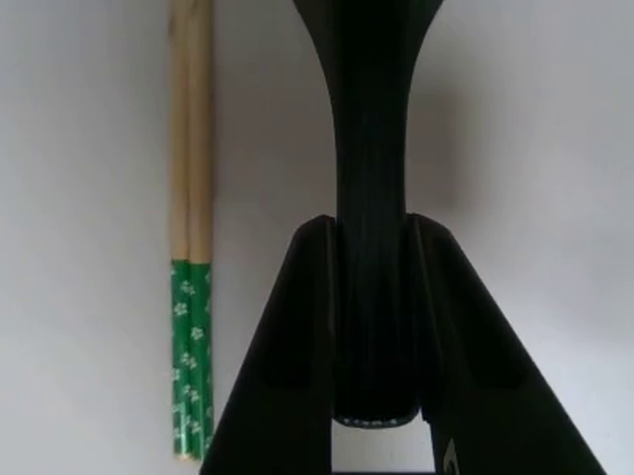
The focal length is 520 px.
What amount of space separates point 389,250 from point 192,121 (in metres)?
0.094

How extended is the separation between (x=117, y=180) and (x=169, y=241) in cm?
2.8

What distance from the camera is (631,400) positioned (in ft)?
0.605

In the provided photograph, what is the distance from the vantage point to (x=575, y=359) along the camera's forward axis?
0.183 m

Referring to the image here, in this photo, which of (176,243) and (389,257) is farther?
(176,243)

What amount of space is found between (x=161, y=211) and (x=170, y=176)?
0.044 ft

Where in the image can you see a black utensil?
(367, 104)

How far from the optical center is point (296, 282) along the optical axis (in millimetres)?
106

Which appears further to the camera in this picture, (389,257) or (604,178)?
(604,178)

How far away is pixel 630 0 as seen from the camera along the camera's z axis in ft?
0.530

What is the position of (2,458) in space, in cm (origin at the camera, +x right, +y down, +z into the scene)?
(-12.3, 8.7, 20.3)

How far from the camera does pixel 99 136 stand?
18.1 centimetres

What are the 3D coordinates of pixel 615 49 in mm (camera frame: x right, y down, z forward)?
(97, -61, 164)

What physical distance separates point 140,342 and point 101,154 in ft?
0.227

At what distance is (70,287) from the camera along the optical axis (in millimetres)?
190

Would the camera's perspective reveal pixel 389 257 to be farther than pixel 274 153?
No

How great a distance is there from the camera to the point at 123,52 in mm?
176

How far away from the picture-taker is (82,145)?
18.1cm
